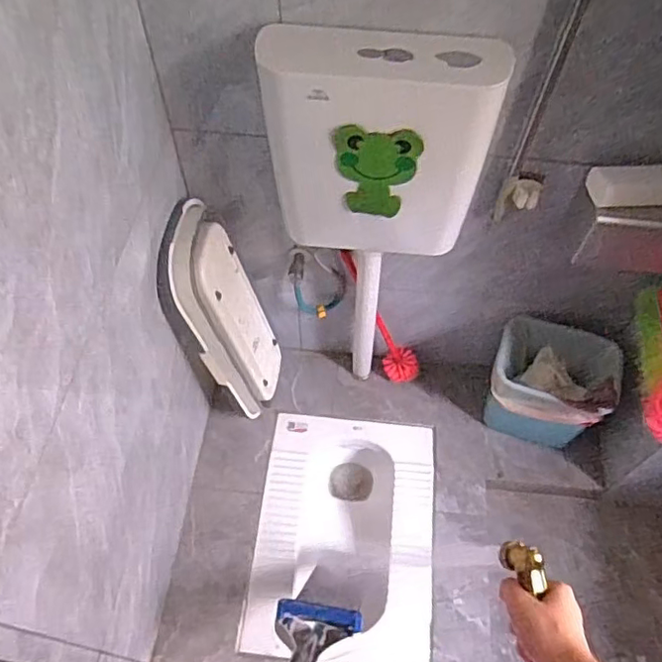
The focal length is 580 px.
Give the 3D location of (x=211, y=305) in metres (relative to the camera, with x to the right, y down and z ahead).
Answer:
(-0.228, -0.047, 1.126)

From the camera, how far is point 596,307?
4.125 ft

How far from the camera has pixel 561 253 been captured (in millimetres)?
1234

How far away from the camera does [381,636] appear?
122.7 cm

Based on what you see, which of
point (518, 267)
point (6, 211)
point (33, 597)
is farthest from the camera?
point (518, 267)

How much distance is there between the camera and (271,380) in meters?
1.45

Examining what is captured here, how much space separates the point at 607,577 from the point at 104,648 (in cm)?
113.4

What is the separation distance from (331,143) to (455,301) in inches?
24.68

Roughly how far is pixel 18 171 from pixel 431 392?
1.13 metres

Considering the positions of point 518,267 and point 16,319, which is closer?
point 16,319

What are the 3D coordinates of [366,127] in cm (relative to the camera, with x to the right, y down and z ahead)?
(5.2, -29.7, 86.3)

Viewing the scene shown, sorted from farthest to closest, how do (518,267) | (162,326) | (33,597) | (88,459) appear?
(518,267) > (162,326) > (88,459) > (33,597)

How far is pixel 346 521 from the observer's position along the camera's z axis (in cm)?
144.4

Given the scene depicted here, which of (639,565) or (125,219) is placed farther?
(639,565)

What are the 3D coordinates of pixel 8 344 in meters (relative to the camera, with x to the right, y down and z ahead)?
(-0.341, 0.015, 0.629)

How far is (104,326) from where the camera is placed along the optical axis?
2.809ft

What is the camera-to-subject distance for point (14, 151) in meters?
0.62

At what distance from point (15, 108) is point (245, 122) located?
0.48 meters

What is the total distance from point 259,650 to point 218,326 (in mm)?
690

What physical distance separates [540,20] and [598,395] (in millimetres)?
830

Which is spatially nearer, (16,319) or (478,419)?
(16,319)

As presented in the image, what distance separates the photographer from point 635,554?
1.37 metres

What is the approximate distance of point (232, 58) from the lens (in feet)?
3.08
